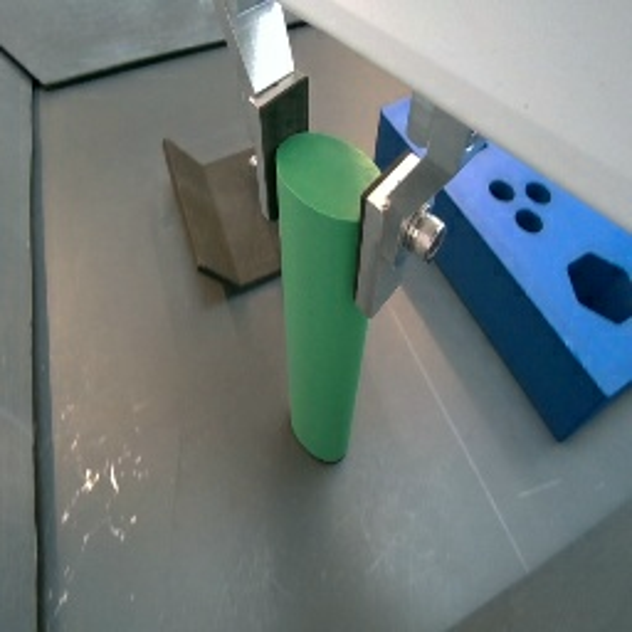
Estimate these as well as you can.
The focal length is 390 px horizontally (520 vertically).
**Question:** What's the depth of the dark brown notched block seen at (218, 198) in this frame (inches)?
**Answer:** About 13.3 inches

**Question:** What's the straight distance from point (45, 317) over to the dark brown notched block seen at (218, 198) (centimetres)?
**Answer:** About 15.2 centimetres

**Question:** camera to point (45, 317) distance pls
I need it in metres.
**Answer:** About 0.292 metres

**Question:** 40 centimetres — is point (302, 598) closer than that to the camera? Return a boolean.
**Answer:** True

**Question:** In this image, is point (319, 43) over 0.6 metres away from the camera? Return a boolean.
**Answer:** False

